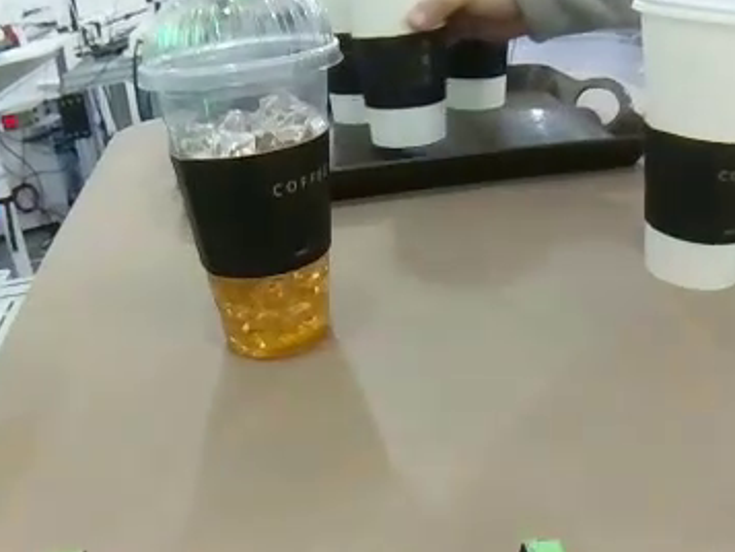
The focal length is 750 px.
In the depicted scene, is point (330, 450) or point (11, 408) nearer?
point (330, 450)

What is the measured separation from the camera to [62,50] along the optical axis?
2297mm

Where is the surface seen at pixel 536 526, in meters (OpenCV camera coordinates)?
(0.061, 0.089, 0.253)

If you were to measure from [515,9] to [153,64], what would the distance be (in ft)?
1.119

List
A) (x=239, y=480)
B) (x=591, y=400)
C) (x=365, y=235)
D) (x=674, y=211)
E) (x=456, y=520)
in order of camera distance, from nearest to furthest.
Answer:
(x=456, y=520), (x=239, y=480), (x=591, y=400), (x=674, y=211), (x=365, y=235)

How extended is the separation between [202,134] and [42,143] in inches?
107.15

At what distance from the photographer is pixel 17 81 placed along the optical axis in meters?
2.634

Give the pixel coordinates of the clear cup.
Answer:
[252,169]

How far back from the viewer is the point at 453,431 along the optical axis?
306mm

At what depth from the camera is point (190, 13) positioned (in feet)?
1.004

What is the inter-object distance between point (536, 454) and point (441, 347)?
3.59 inches

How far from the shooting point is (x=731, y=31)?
0.316 metres

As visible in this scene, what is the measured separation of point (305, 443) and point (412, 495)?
56 mm

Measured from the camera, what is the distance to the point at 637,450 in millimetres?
283

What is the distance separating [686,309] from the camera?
0.375 meters

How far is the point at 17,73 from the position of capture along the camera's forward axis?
239.4 centimetres

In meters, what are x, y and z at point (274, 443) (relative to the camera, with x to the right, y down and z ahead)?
(-0.040, 0.071, 0.309)

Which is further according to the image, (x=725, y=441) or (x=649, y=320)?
(x=649, y=320)
